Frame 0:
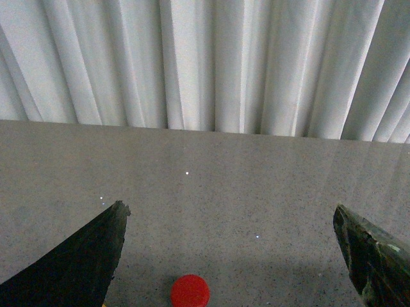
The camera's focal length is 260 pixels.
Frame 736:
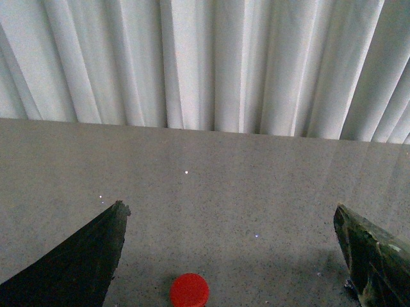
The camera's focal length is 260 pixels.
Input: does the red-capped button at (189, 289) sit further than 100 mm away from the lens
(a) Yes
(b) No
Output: a
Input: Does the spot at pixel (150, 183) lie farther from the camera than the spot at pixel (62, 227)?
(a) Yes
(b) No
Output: a
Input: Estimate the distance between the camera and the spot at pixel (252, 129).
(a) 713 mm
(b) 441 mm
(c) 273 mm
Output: a
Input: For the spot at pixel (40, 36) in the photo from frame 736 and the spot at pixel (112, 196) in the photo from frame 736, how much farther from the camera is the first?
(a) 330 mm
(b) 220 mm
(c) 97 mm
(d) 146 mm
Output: d
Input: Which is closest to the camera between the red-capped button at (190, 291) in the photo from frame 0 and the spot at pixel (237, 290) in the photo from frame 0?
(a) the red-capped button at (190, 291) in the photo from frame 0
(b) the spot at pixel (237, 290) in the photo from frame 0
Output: a
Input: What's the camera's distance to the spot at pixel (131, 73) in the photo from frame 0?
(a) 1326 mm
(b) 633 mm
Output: b
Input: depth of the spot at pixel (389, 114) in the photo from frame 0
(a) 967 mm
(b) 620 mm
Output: b
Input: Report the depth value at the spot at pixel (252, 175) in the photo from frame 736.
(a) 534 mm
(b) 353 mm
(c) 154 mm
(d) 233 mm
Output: a
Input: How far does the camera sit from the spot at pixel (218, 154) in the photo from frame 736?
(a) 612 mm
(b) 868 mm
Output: a
